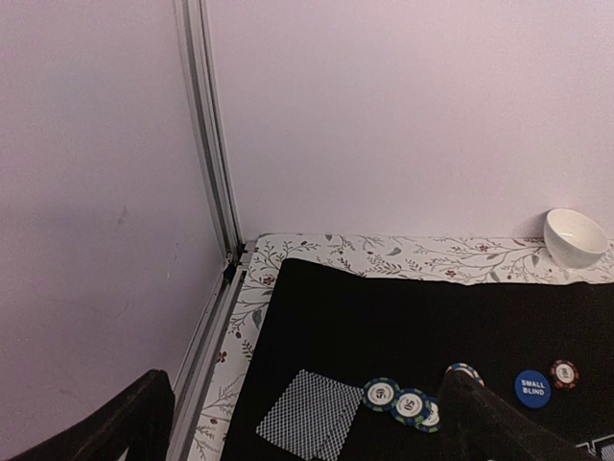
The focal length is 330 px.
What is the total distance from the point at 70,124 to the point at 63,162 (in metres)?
0.031

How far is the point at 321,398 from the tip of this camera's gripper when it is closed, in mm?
238

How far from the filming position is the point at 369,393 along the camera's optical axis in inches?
11.69

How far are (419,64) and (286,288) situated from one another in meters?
0.327

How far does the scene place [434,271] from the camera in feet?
1.444

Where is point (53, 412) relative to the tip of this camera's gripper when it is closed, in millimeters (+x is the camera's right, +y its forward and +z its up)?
(-191, 76, -90)

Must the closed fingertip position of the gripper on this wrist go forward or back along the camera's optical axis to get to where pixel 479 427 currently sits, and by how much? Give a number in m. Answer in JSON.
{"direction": "back", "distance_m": 0.028}

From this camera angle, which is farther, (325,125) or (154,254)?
(325,125)

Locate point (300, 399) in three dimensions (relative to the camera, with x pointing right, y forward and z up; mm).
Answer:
(-3, 296, -172)

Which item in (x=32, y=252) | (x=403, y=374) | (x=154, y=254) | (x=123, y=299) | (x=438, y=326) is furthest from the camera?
(x=438, y=326)

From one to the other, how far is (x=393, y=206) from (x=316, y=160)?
0.449ft

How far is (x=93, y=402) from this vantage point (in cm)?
21.7

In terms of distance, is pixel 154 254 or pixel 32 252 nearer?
pixel 32 252

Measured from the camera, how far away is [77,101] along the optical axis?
7.98 inches

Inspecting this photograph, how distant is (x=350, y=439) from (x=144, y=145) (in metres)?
0.355

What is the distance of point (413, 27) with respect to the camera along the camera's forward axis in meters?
0.332

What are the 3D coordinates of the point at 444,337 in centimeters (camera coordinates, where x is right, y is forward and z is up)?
(16.5, 34.6, -13.1)

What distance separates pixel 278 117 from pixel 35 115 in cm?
30.7

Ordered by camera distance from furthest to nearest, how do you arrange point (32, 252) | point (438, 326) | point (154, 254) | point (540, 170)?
point (540, 170)
point (438, 326)
point (154, 254)
point (32, 252)

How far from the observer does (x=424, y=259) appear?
461 millimetres

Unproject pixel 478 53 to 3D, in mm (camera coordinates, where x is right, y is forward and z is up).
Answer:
(221, 336, 219)

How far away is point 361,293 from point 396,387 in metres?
0.138

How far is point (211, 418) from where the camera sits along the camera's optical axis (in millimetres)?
285

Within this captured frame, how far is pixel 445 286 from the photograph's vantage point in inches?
16.15

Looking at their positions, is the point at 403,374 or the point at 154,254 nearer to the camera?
the point at 403,374

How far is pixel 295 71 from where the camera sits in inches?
15.11

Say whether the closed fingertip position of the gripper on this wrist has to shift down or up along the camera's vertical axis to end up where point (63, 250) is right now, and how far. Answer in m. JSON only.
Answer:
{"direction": "up", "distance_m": 0.033}
